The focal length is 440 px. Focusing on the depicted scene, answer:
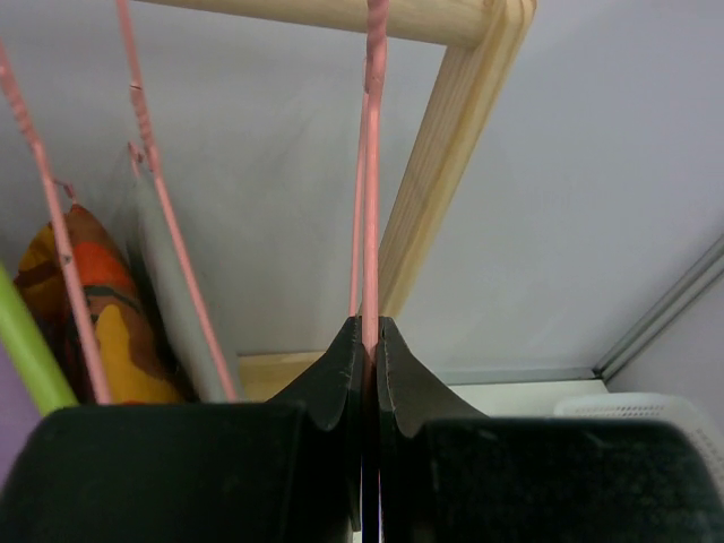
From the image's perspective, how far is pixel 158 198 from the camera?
39.3 centimetres

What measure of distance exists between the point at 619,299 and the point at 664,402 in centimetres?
17.0

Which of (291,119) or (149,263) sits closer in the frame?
(149,263)

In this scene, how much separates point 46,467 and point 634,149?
0.585 m

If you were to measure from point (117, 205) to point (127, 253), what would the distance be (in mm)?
56

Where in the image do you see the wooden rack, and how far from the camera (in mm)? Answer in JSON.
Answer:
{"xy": [441, 170], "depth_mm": 271}

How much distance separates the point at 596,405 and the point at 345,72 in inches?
22.43

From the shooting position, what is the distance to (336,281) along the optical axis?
565mm

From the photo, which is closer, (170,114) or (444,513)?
(444,513)

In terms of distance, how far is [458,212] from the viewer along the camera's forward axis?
515 millimetres

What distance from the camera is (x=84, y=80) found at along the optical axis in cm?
34.9

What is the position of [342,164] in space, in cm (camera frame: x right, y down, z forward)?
(-2.6, -10.8, 44.5)

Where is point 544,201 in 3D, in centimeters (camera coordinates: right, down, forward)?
(21.2, -8.4, 52.7)

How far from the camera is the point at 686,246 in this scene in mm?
641

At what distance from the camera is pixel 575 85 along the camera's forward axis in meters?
0.424

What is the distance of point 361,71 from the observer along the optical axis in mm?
380

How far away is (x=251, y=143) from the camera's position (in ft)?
1.352

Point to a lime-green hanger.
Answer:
(23,341)

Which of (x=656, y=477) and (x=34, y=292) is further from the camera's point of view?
(x=34, y=292)
